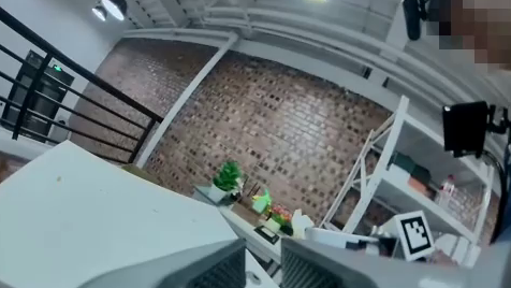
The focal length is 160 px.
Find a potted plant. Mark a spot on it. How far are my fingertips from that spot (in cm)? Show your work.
Where the fingertips would meet: at (266, 232), depth ≈ 11.0 cm
Potted plant: at (224, 182), depth ≈ 96.6 cm
Ahead = object depth - fingertip depth = 96.6 - 11.0 = 85.6 cm
Right of the fingertips ≈ -19.6 cm
Down from the fingertips ≈ 9.6 cm
Distance = √(ahead² + right² + down²) = √(85.6² + (-19.6)² + 9.6²) = 88.3 cm
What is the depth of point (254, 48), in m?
2.02
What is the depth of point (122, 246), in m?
0.28
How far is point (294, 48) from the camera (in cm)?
189.3
